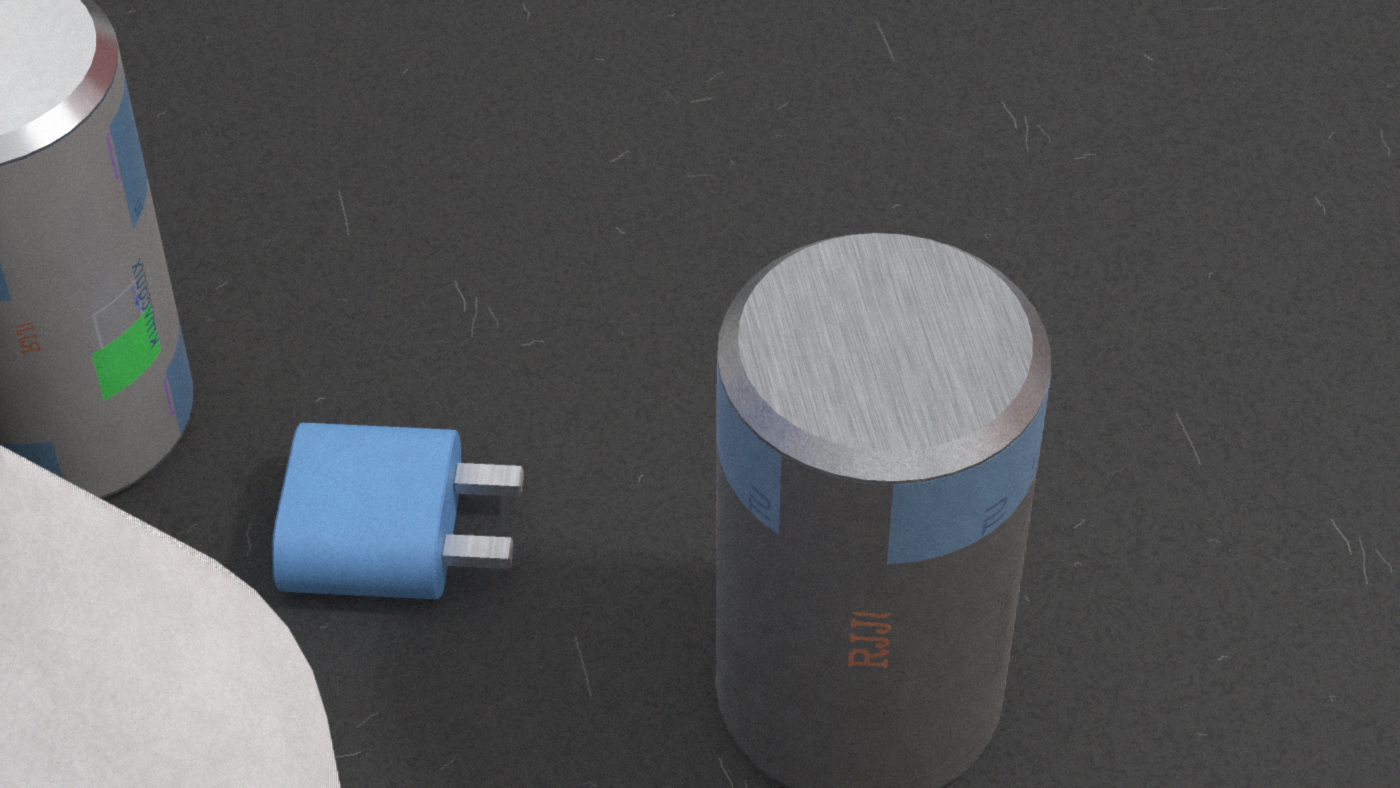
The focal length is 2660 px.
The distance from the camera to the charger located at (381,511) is 62.4 centimetres.
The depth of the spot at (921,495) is 50.8 centimetres.
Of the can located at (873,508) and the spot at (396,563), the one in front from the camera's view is the can located at (873,508).
